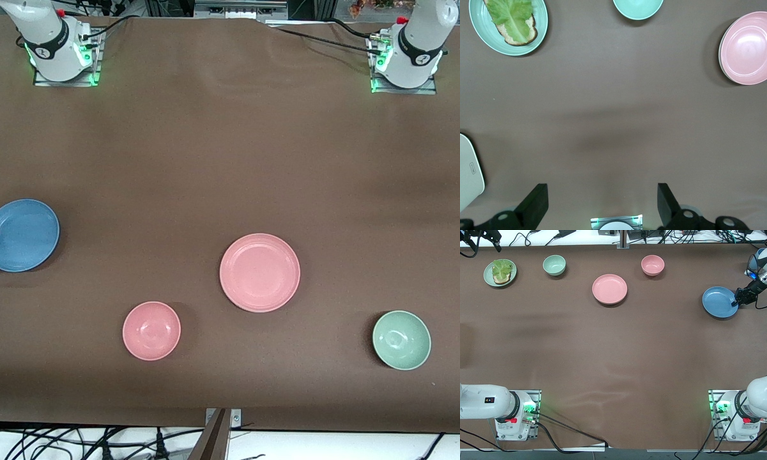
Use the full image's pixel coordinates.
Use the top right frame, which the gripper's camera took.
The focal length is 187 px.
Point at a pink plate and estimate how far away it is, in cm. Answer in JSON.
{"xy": [746, 47], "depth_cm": 54.2}
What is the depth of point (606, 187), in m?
0.656
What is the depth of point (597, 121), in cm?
59.2
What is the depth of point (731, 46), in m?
0.539
